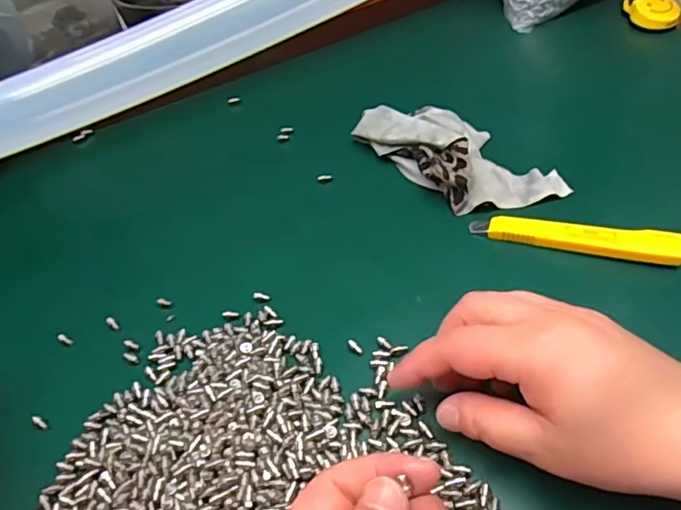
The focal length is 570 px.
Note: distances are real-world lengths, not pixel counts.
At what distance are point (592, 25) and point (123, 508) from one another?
599 millimetres

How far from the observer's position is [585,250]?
352 mm

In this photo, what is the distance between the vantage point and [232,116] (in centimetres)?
51.4

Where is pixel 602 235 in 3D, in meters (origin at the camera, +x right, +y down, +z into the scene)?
(0.162, -0.012, 0.349)

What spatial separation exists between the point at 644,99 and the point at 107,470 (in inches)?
22.97

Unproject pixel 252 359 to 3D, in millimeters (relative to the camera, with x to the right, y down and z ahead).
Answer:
(-49, 59, 321)

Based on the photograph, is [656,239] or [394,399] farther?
[656,239]

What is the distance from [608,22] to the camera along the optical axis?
574mm

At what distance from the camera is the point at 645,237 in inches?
13.60

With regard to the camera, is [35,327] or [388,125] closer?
[35,327]

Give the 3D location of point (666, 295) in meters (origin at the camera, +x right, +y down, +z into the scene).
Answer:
(0.352, 0.044, 0.605)

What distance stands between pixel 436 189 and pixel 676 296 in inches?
13.97

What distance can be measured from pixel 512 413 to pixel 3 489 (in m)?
0.250

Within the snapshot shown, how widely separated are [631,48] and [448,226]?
0.341m

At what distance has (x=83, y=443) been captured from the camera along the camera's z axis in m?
0.300

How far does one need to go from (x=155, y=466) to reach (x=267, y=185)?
0.748 ft

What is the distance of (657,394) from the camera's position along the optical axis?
21.3 centimetres

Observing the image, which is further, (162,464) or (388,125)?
(388,125)

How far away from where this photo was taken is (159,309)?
363 millimetres

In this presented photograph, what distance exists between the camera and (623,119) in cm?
59.9

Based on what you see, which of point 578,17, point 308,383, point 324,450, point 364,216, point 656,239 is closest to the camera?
point 324,450

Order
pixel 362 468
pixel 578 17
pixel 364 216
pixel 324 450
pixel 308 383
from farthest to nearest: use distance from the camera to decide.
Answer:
pixel 578 17
pixel 364 216
pixel 308 383
pixel 324 450
pixel 362 468

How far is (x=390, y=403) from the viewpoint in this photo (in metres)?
0.297
